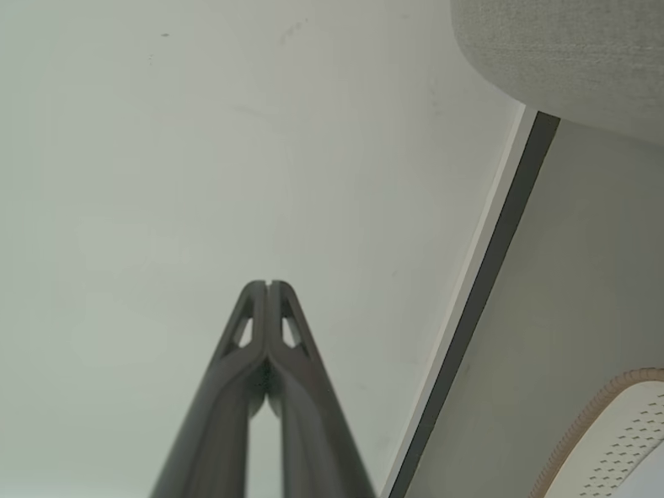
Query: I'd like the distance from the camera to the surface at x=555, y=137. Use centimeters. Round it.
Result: 70 cm
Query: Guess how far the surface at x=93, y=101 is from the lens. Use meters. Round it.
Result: 0.54 m
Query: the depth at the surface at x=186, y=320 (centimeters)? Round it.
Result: 73 cm
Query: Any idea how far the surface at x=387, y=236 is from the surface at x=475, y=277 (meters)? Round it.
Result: 0.19 m
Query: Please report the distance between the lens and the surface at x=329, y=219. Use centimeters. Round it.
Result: 69 cm
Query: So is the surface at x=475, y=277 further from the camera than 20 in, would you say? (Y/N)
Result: Y
